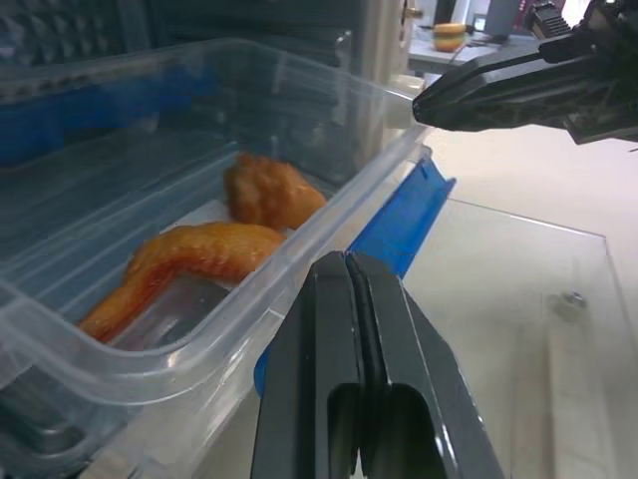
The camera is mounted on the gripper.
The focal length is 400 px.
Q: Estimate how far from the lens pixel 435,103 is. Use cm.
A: Approximately 18 centimetres.
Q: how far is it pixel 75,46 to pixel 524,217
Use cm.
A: Approximately 40 centimetres.
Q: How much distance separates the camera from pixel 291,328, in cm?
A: Approximately 7 centimetres.
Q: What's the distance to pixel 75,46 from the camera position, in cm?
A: Approximately 32 centimetres.
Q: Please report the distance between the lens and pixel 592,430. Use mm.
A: Approximately 167 millimetres.
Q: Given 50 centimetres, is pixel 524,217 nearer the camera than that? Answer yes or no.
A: Yes.
